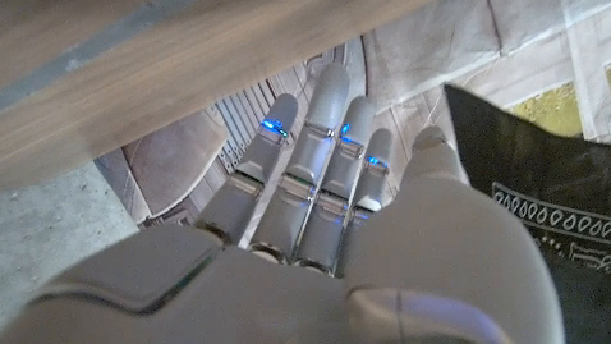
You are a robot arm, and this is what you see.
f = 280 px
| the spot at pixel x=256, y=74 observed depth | 15.1 inches |
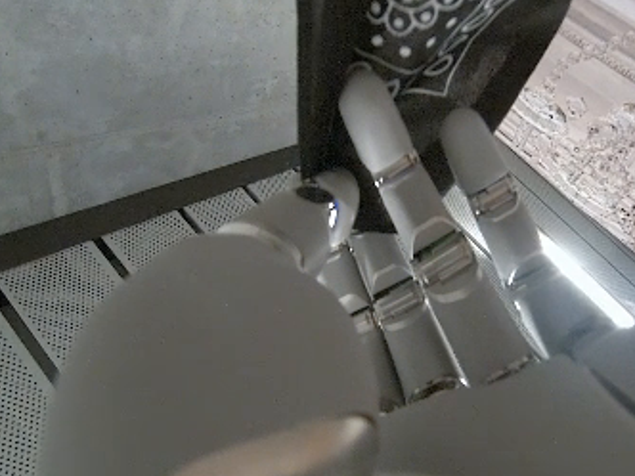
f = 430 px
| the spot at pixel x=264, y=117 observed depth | 50.6 inches |
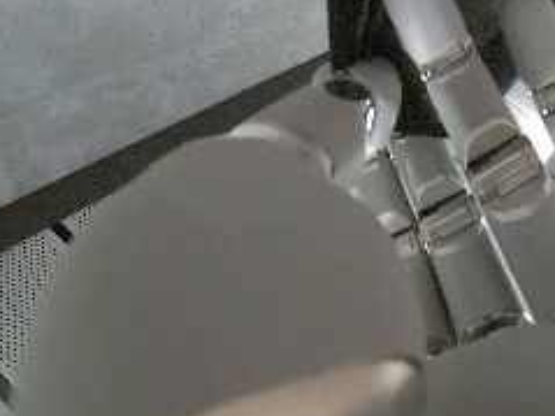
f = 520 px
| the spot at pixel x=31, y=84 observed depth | 39.1 inches |
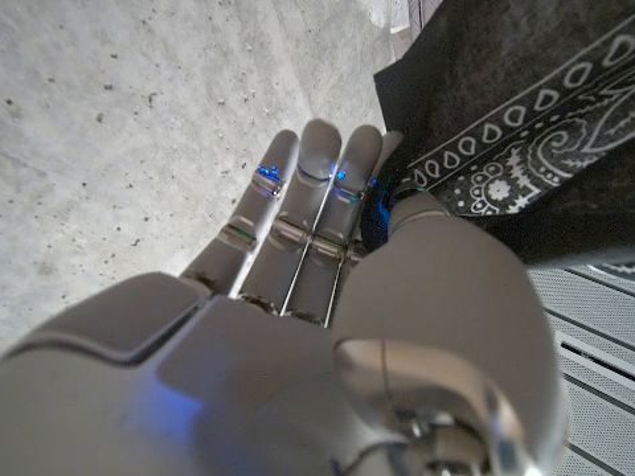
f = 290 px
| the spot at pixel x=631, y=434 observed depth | 37.1 inches |
